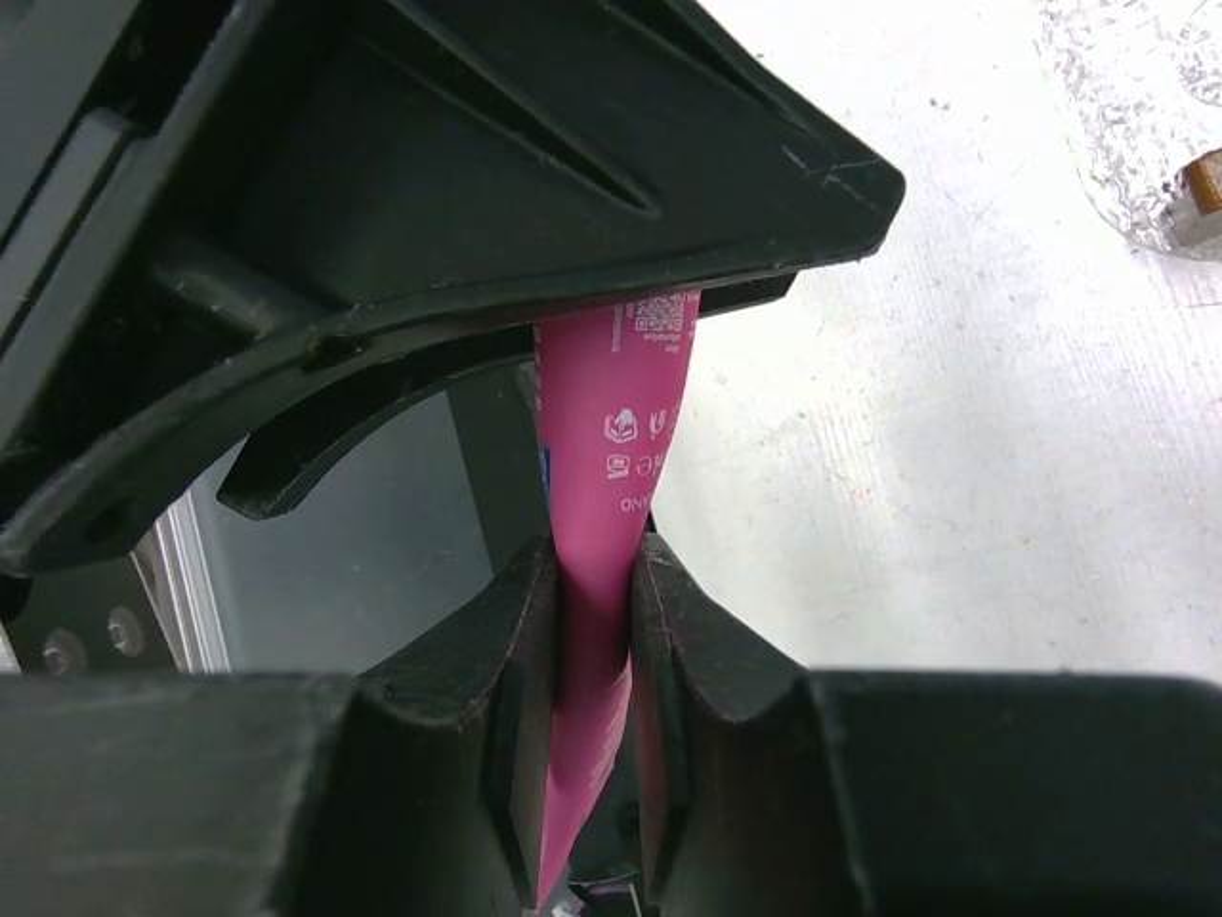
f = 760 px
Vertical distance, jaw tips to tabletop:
277 mm.
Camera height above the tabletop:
399 mm.
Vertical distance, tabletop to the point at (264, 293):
346 mm.
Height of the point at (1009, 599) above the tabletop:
0 mm.
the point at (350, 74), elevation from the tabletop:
333 mm.
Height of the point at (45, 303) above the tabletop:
365 mm.
